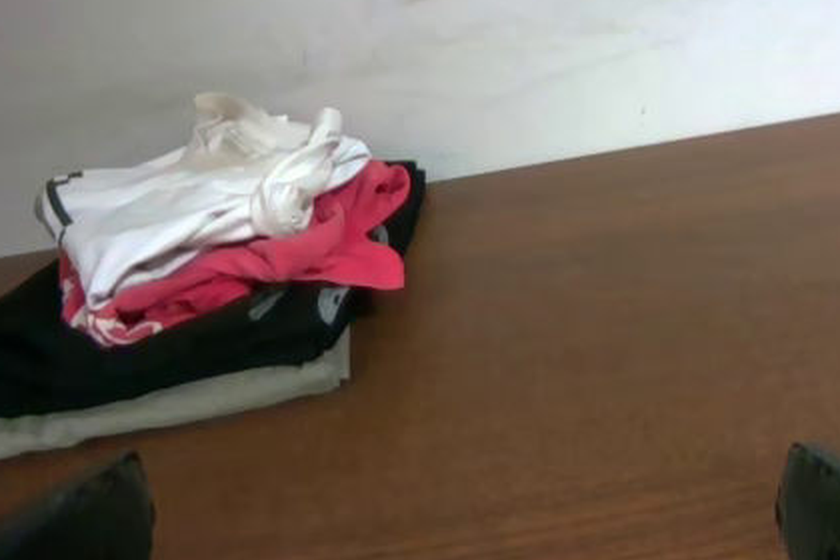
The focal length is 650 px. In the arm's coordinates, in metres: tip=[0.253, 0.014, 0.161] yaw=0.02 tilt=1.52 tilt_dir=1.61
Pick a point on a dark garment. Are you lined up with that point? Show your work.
Dark garment: at (21, 367)
Spot straight below the gripper: below the image
Gap right in the image ≈ -0.297 m
Gap up in the image ≈ 0.234 m
Image right, in the arm's axes = (cos(yaw), sin(yaw)) = (cos(0.02), sin(0.02)) = (1.000, 0.020)
Image up, in the arm's axes = (-sin(yaw), cos(yaw)) = (-0.020, 1.000)
Move = gap right × image right + gap up × image up = -0.297 × (1.000, 0.020) + 0.234 × (-0.020, 1.000) = (-0.302, 0.228) m
Target = tip + move = (0.253, 0.014) + (-0.302, 0.228) = (-0.049, 0.242) m
Distance to move = √((-0.302)² + 0.228²) = 0.378 m
Lined up (within 0.02 m)? 0.378 ≥ 0.02, so no
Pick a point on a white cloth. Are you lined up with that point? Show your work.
White cloth: at (225, 191)
Spot straight below the gripper: below the image
Gap right in the image ≈ -0.163 m
Gap up in the image ≈ 0.293 m
Image right, in the arm's axes = (cos(yaw), sin(yaw)) = (cos(0.02), sin(0.02)) = (1.000, 0.020)
Image up, in the arm's axes = (-sin(yaw), cos(yaw)) = (-0.020, 1.000)
Move = gap right × image right + gap up × image up = -0.163 × (1.000, 0.020) + 0.293 × (-0.020, 1.000) = (-0.169, 0.290) m
Target = tip + move = (0.253, 0.014) + (-0.169, 0.290) = (0.084, 0.304) m
Distance to move = √((-0.169)² + 0.290²) = 0.336 m
Lined up (within 0.02 m)? 0.336 ≥ 0.02, so no
